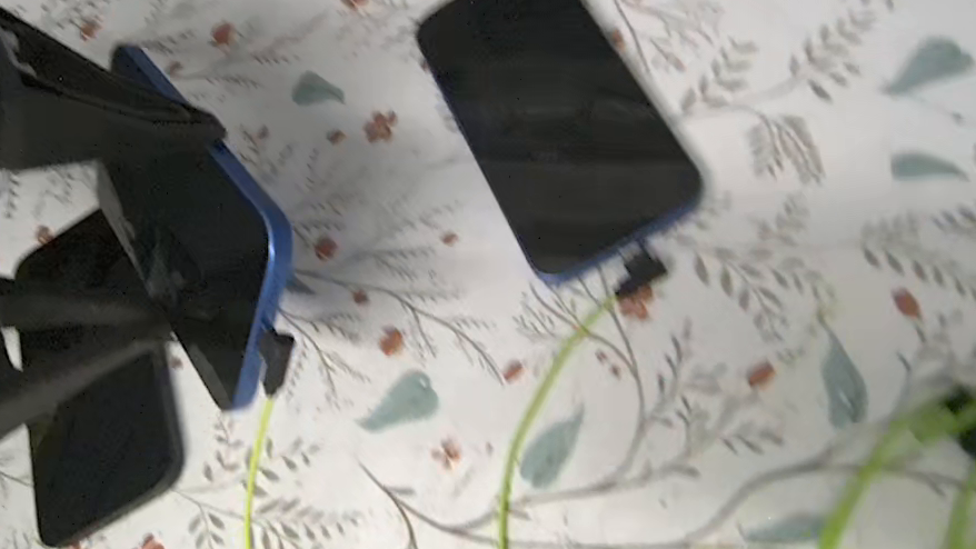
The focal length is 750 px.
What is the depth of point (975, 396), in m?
0.226
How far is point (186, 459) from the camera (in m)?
0.315
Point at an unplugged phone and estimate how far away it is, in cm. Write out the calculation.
Position in the image: (591, 175)
Endpoints: (478, 161), (630, 69)
Apparent span = sqrt((630 - 478)**2 + (161 - 69)**2) = 178 px
Actual span ~ 7.1 cm
Depth = focal length * actual span / apparent span = 750 * 7.1 / 178 = 29.9 cm
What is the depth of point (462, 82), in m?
0.335
